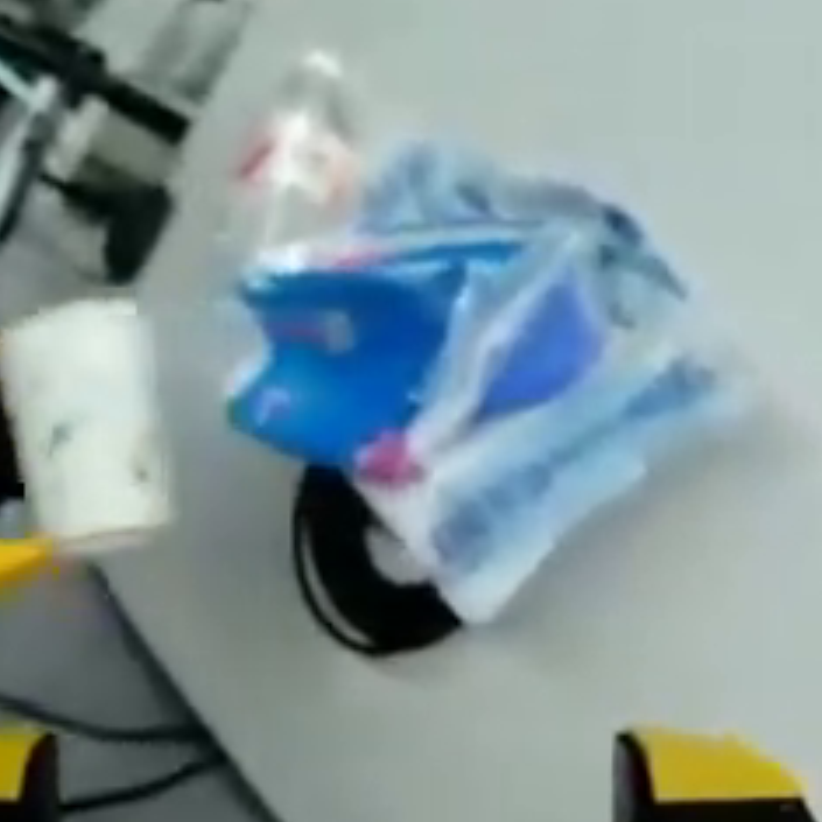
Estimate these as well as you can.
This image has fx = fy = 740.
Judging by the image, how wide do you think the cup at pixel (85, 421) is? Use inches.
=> 2.2 inches
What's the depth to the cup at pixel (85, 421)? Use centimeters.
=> 24.5 centimeters
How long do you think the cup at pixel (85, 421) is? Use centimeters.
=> 8.6 centimeters
